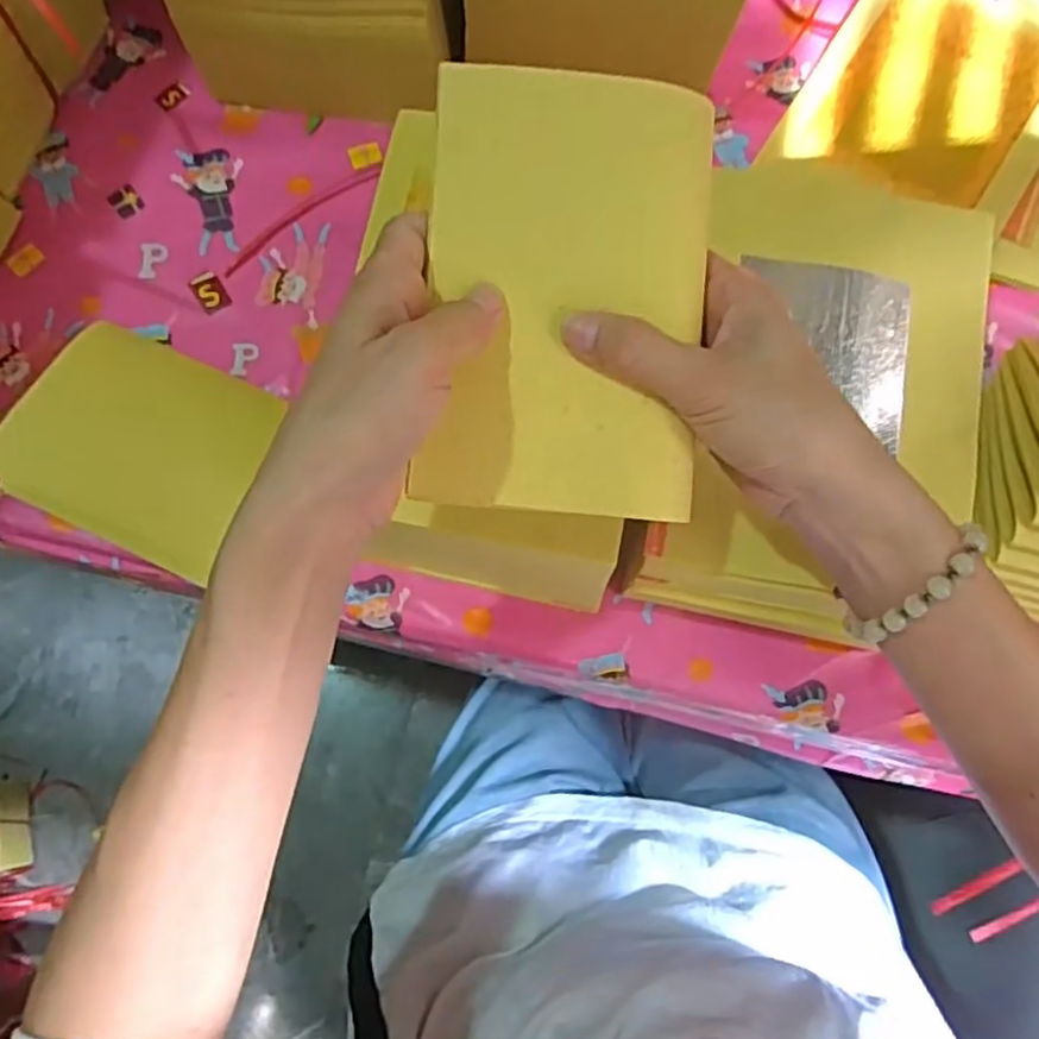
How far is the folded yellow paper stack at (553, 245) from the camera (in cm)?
30.3
